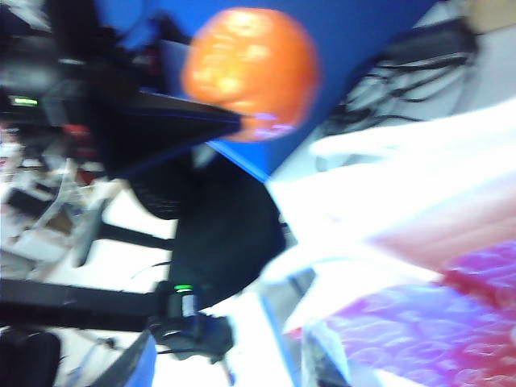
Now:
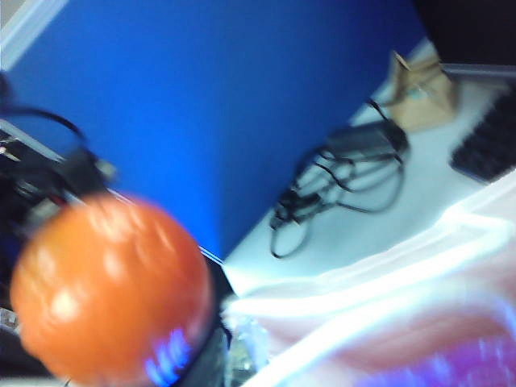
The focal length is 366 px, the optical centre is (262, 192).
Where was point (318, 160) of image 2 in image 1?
[374, 72]
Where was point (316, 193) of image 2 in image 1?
[367, 106]
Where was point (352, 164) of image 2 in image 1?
[413, 72]
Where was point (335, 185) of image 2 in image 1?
[391, 97]
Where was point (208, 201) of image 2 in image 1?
hidden
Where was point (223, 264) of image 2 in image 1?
[270, 179]
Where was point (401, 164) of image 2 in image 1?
[468, 68]
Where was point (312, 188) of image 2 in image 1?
[363, 102]
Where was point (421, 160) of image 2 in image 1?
[493, 64]
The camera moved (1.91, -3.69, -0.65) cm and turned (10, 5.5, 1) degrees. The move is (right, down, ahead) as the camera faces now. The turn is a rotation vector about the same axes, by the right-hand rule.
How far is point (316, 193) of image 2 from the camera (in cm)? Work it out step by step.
Same point in image 1: (367, 106)
Lens distortion: small
Without the rotation = (367, 106) rotated by (-10, -5.5, -1) degrees = (327, 171)
Shift in y = 171 − 193 = -22 px
Pixels from centre = 171 − 192 = -21 px
Depth = (focal length × move down − pixels from centre × move ahead) ÷ shift = (366 × (-3.69) − (-21) × (-0.65)) ÷ (-22) = (-1350.54 − 13.65) ÷ (-22) = -1364.19 ÷ (-22) = 62.0 cm
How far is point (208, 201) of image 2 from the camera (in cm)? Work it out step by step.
Same point in image 1: hidden, so can't triangulate
Depth ≈ 62.8 cm
